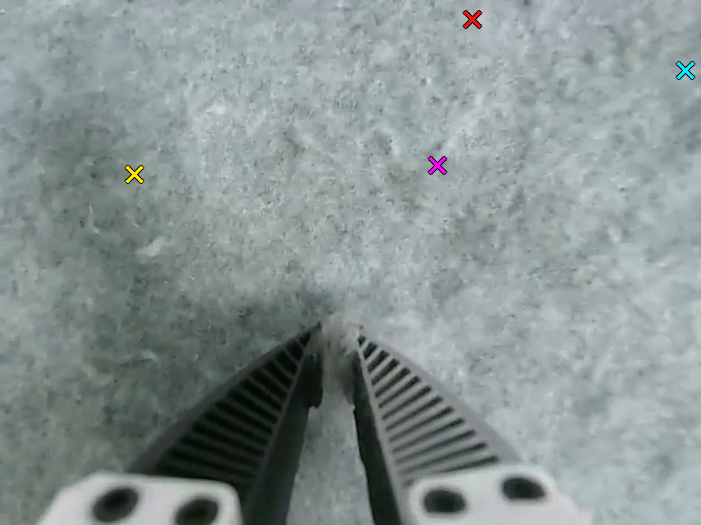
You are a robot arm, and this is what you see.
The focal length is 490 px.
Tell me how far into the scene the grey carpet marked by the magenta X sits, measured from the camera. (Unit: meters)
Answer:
0.131 m
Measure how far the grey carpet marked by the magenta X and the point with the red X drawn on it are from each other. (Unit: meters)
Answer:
0.040 m
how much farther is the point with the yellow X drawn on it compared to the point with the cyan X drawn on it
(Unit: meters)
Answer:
0.024 m
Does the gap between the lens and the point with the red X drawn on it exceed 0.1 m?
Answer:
yes
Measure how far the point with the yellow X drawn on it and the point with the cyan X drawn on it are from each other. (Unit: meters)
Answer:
0.150 m
